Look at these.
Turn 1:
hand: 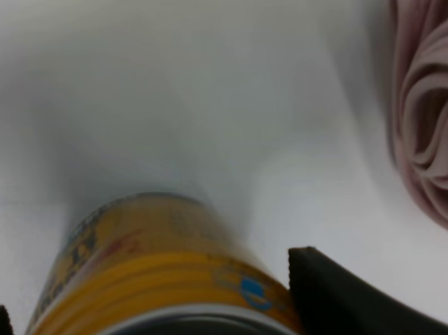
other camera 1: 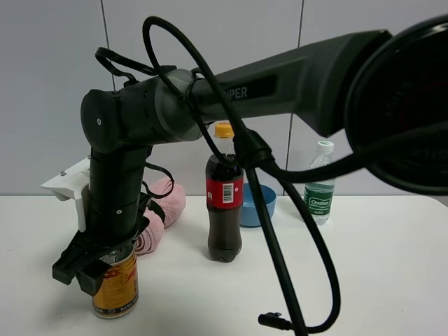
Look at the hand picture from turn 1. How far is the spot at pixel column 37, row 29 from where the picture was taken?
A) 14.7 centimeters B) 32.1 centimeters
A)
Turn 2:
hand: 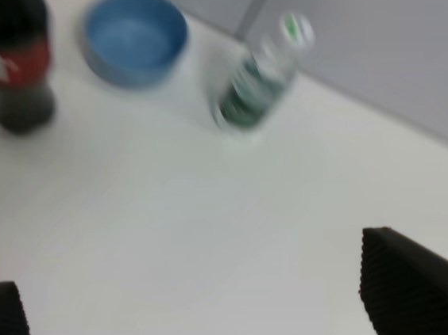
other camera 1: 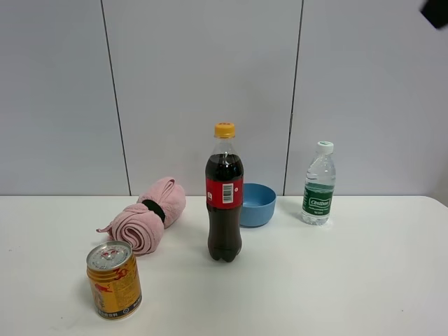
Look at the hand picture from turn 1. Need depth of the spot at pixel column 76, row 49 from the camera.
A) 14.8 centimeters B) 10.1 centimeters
A)
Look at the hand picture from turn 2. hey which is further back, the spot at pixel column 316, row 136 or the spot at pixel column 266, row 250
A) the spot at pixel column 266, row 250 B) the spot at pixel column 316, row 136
B)
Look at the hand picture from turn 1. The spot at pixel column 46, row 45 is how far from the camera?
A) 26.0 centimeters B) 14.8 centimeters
B)
